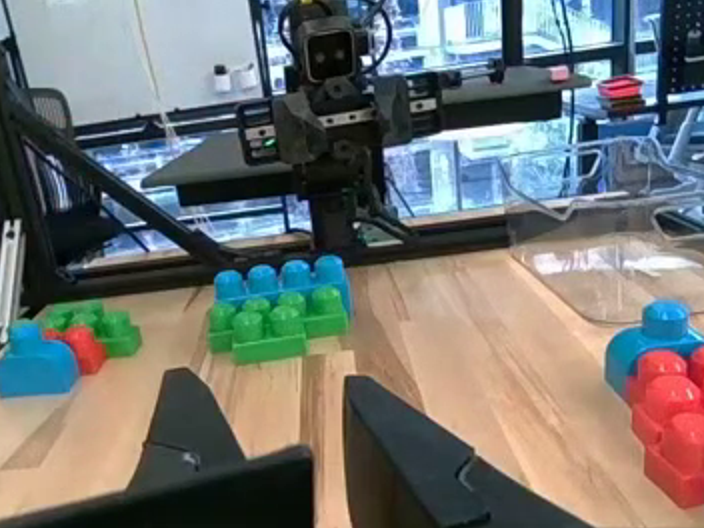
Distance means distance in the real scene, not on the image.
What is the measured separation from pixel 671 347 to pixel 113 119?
325.1cm

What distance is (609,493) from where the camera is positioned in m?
0.356

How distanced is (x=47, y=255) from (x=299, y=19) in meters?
0.409

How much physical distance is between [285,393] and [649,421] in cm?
24.8

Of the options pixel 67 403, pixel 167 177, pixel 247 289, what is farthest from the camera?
pixel 167 177

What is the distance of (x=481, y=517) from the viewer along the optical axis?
0.069 meters

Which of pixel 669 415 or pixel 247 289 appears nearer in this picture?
pixel 669 415

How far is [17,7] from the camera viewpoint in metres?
3.041

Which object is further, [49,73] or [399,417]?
[49,73]

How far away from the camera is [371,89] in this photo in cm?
57.6

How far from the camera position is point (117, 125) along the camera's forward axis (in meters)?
3.259

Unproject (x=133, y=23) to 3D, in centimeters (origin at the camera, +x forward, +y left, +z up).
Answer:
(309.9, 106.5, 116.6)

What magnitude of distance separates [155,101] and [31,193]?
105.83 inches

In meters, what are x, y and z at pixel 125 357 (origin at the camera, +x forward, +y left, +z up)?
(0.586, 0.212, -0.087)

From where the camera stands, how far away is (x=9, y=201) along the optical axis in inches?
27.94

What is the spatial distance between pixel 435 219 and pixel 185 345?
0.398 meters

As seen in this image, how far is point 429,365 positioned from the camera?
516 mm

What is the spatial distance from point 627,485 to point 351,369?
8.73 inches

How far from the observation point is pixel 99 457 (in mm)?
431

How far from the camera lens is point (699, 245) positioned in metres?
0.528

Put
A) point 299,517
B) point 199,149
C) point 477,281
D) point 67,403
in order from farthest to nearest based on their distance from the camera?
1. point 199,149
2. point 477,281
3. point 67,403
4. point 299,517

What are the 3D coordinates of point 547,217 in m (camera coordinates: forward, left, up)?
(0.614, -0.176, 0.042)

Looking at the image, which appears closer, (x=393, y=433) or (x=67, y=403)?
(x=393, y=433)
